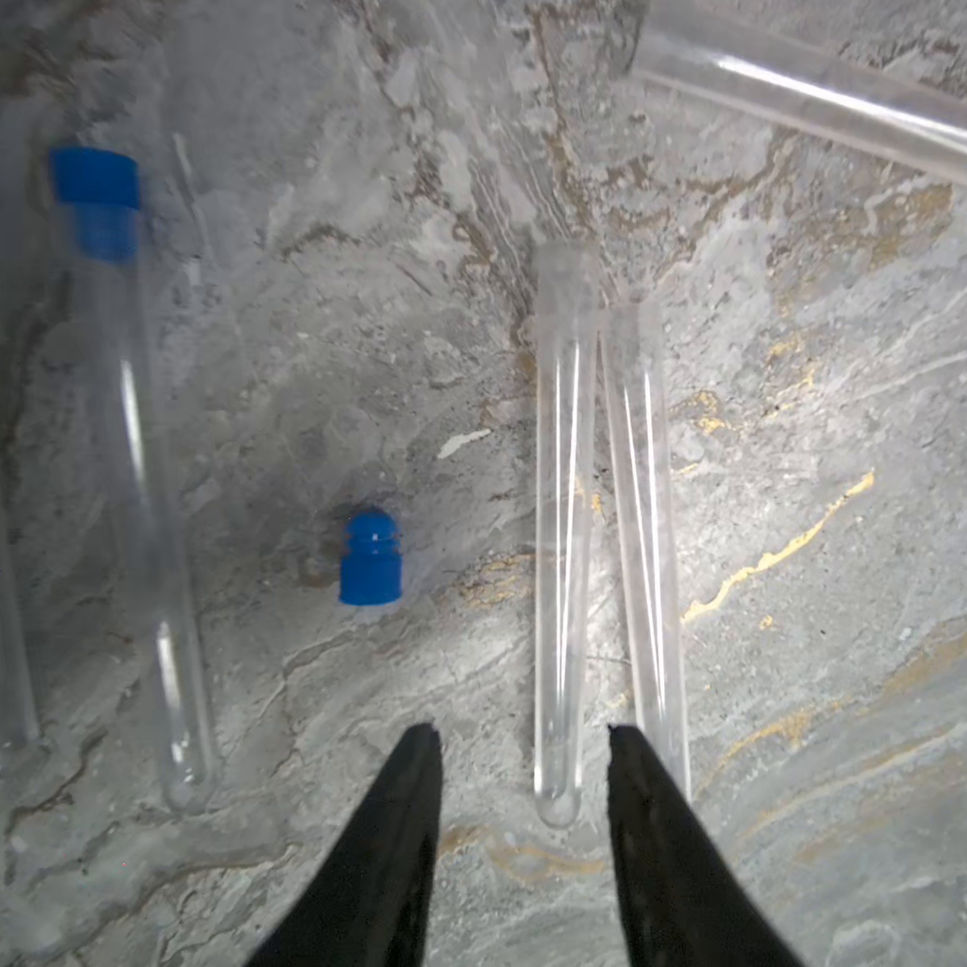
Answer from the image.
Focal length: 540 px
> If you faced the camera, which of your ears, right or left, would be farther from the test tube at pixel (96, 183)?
left
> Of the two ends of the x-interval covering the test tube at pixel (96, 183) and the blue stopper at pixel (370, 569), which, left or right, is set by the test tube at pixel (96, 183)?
left
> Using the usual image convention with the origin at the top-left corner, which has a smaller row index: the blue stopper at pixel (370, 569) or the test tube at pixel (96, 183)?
the test tube
